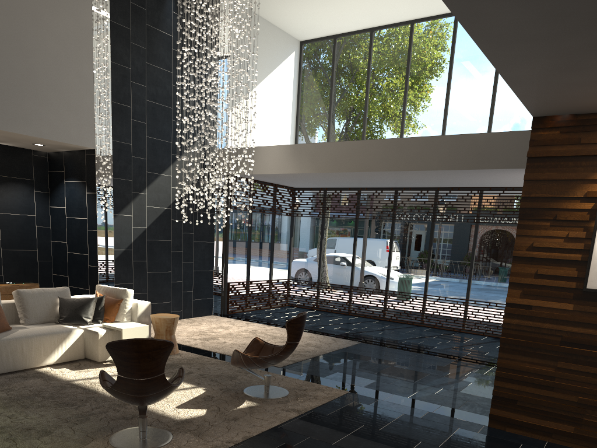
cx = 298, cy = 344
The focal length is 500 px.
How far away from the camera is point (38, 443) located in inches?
153

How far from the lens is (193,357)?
6782 mm

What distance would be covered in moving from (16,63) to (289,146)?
14.3 feet

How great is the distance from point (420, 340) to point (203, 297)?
4301mm

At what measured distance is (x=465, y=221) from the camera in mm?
9799

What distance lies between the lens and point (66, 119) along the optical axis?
23.5 ft

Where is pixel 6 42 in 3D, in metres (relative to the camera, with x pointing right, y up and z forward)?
(-3.70, 3.82, 6.36)

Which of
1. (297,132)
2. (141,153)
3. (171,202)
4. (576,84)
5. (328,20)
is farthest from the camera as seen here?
(297,132)

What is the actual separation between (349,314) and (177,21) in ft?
21.2

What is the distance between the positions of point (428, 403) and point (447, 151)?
4185mm

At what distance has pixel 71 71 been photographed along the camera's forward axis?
23.3 ft

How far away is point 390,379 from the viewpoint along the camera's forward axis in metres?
6.34

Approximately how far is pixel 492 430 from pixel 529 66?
306 centimetres

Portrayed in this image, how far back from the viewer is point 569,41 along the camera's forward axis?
106 inches

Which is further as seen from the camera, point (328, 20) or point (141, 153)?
point (328, 20)

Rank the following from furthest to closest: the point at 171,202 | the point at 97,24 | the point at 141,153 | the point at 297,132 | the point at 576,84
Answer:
the point at 297,132 → the point at 171,202 → the point at 141,153 → the point at 97,24 → the point at 576,84

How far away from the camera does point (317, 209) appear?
11.6 m

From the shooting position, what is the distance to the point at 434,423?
4865mm

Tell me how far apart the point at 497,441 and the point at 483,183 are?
234 inches

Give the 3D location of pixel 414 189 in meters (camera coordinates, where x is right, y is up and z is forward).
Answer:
(2.37, 3.17, 10.24)

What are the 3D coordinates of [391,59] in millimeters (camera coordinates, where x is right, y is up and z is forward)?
(1878, 5767, 10155)

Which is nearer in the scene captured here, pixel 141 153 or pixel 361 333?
pixel 141 153

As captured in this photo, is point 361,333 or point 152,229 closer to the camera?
point 152,229
